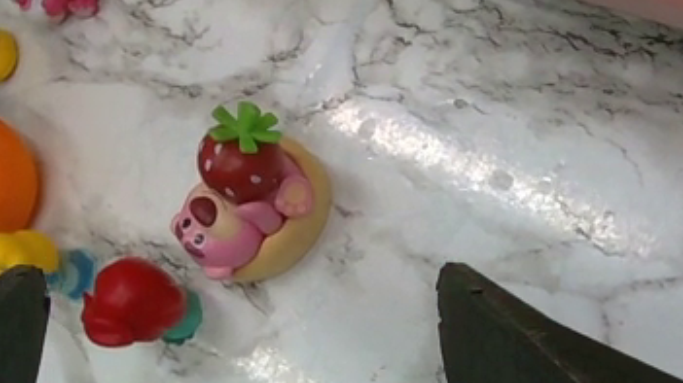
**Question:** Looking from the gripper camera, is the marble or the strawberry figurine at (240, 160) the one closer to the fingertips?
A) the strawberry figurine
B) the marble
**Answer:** A)

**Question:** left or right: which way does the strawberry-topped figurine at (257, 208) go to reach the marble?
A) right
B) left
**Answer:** A)

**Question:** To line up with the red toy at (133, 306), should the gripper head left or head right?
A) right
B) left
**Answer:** B)

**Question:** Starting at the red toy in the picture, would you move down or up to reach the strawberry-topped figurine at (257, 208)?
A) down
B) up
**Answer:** B)

